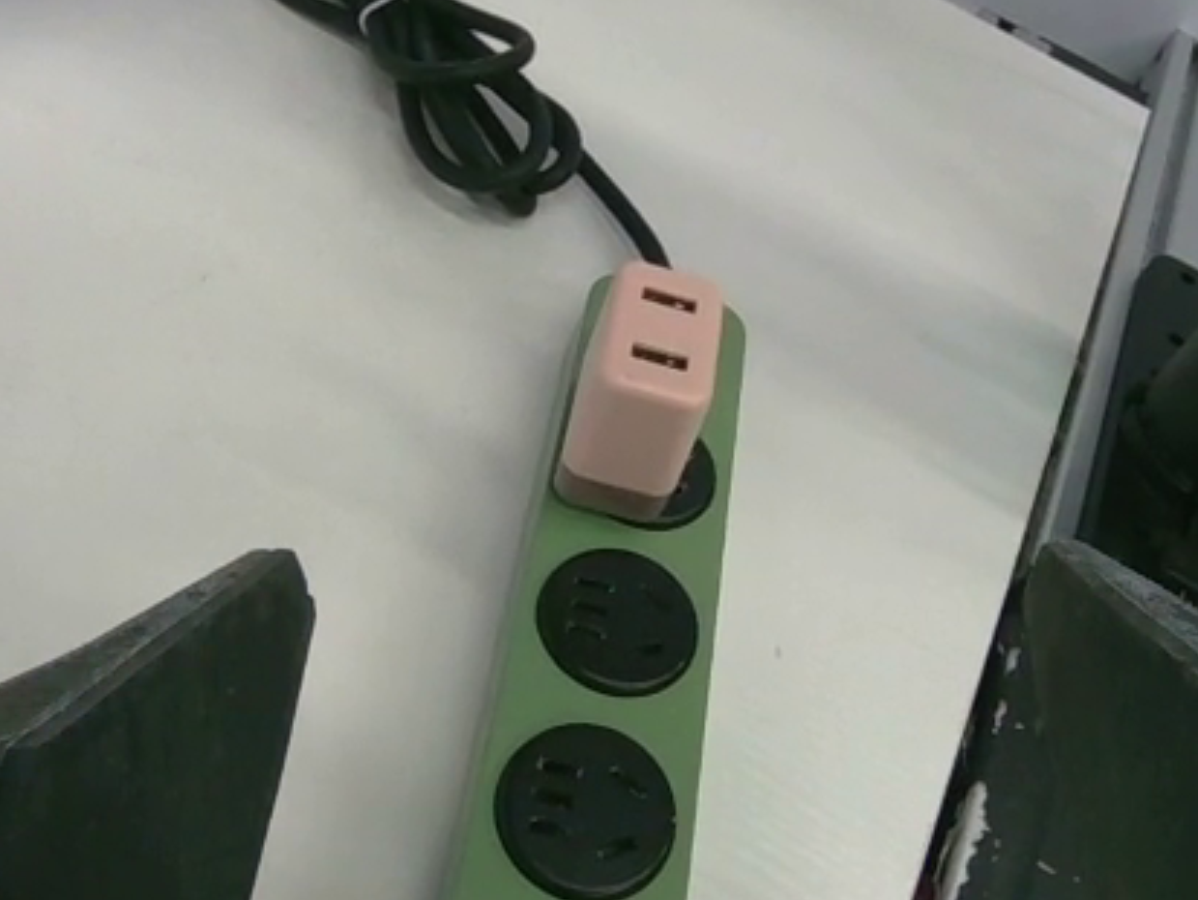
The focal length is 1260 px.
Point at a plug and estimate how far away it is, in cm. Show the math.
Pixel: (645, 393)
Opposite edges: (604, 510), (682, 273)
Apparent size = √((682 - 604)² + (510 - 273)²) = 250 px
Actual size ≈ 5.7 cm
Distance = focal length · actual size / apparent size = 1260 · 5.7 / 250 = 28.7 cm
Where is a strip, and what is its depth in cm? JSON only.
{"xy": [596, 794], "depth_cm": 25.0}
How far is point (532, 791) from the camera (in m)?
0.248
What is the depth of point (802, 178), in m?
0.454
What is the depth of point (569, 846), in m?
0.242
